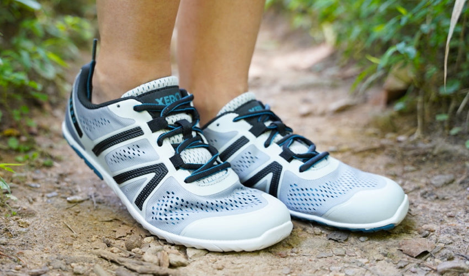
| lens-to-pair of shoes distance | 53.5 cm |
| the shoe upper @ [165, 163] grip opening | 10.3 cm |
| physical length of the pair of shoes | 31.2 cm |
